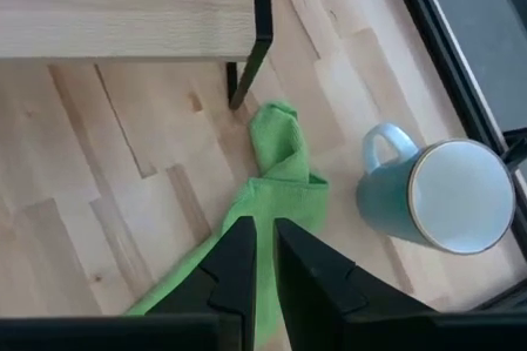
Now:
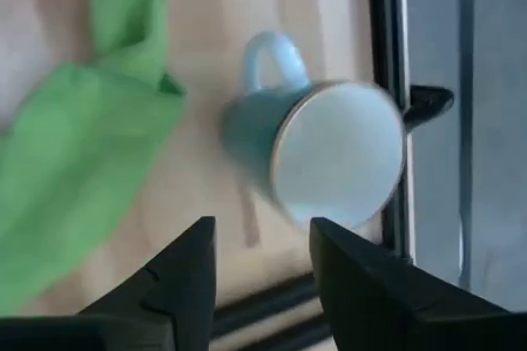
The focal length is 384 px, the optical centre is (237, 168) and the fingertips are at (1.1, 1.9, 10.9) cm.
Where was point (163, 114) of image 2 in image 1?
[317, 199]
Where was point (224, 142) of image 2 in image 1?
[361, 209]
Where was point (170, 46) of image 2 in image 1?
[310, 153]
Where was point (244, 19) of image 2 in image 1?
[353, 125]
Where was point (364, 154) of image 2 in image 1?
[478, 189]
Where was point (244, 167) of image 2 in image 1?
[384, 221]
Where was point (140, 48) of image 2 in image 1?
[292, 159]
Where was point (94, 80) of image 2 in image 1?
[265, 186]
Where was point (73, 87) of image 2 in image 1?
[255, 194]
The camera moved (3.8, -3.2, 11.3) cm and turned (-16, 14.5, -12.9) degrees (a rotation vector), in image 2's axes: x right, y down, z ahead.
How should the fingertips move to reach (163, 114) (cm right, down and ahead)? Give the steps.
Same point in image 1: (317, 199)
Lens distortion: small
With the camera's turn undone = (317, 199) rotated by (16, -14.5, 12.9) degrees = (223, 98)
Disparity in x = 223 - 163 = 60 px
Pixels from centre = 223 - 237 = -14 px
Depth = (focal length × move right - pixels from centre × move ahead) / disparity = (384 × 3.8 - (-14) × 11.3) / 60 = (1459.2 - (-158.2)) / 60 = 1617.4 / 60 = 27.0 cm
Right of the camera = (x - centre x) × depth / focal length = (163 - 237) × 27.0 / 384 = -5.2 cm
Down from the camera = (y - centre y) × depth / focal length = (114 - 168) × 27.0 / 384 = -3.8 cm
Offset = (right, down, depth) - fingertips = (-5.2, -3.8, 27.0) - (1.1, 1.9, 10.9) = (-6.3, -5.7, 16.1) cm
Between the fingers? no
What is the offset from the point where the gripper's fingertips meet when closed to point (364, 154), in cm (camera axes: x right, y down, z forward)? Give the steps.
Same point in image 1: (478, 189)
Lens distortion: small
With the camera's turn undone = (478, 189) rotated by (16, -14.5, 12.9) degrees = (362, 123)
Disparity in y = 123 - 154 = -31 px
Pixels from centre = 123 - 168 = -45 px
Depth = (focal length × move down - pixels from centre × move ahead) / disparity = (384 × (-3.2) - (-45) × 11.3) / (-31) = (-1228.8 - (-508.5)) / (-31) = -720.3 / (-31) = 23.2 cm
Right of the camera = (x - centre x) × depth / focal length = (364 - 237) × 23.2 / 384 = 7.7 cm
Down from the camera = (y - centre y) × depth / focal length = (154 - 168) × 23.2 / 384 = -0.8 cm
Offset = (right, down, depth) - fingertips = (7.7, -0.8, 23.2) - (1.1, 1.9, 10.9) = (6.6, -2.7, 12.3) cm
Between the fingers? no
